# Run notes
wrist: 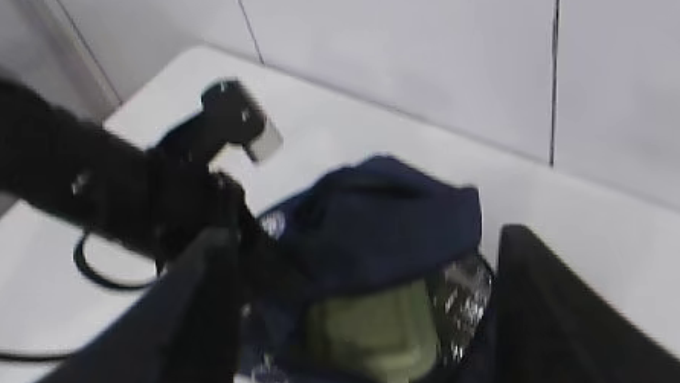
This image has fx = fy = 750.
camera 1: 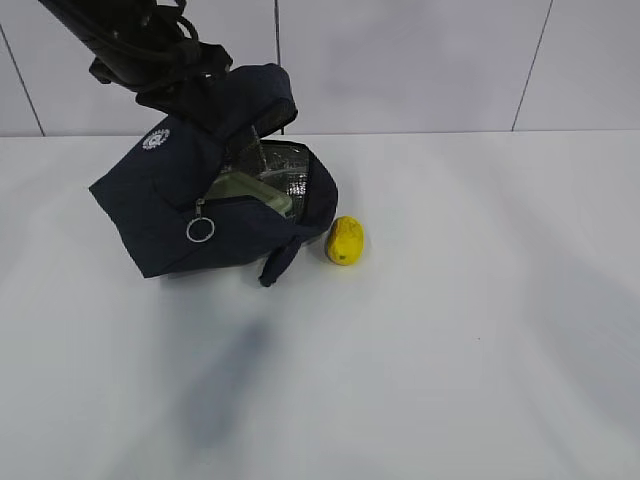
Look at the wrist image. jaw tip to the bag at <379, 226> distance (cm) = 38
